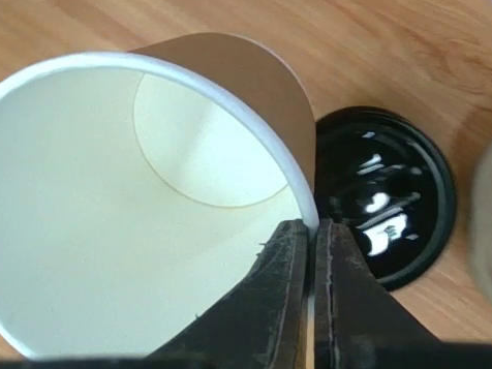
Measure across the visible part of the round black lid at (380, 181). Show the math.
Actual size ≈ 8.7 cm
Edges: (324, 116), (441, 252)
Size in the image = √((441 − 324)² + (252 − 116)²) = 179 px
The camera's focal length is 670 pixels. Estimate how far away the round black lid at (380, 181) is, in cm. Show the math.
Distance = focal length × actual size ÷ size in the image = 670 × 8.7 ÷ 179 = 32.6 cm
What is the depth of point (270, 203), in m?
0.21
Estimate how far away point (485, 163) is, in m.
0.34
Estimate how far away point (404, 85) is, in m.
0.41
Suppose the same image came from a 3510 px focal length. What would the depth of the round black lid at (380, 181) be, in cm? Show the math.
Distance = focal length × actual size ÷ size in the image = 3510 × 8.7 ÷ 179 = 170.6 cm
